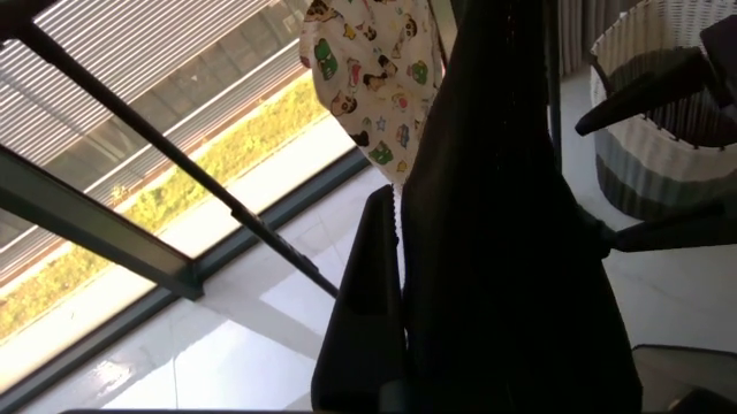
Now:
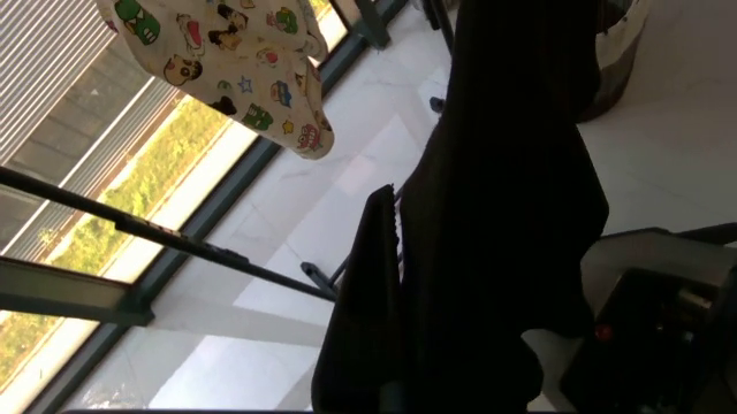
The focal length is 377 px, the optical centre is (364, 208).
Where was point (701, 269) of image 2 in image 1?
out of view
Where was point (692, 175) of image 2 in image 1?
out of view
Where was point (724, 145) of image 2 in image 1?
out of view
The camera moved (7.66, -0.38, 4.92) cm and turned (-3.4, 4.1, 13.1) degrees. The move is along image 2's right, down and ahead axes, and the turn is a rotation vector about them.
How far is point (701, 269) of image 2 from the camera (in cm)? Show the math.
Match in image 1: out of view, so can't triangulate
Depth ~ 68.7 cm
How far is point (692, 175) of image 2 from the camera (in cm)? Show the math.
Match in image 1: out of view, so can't triangulate
Depth ~ 100.9 cm
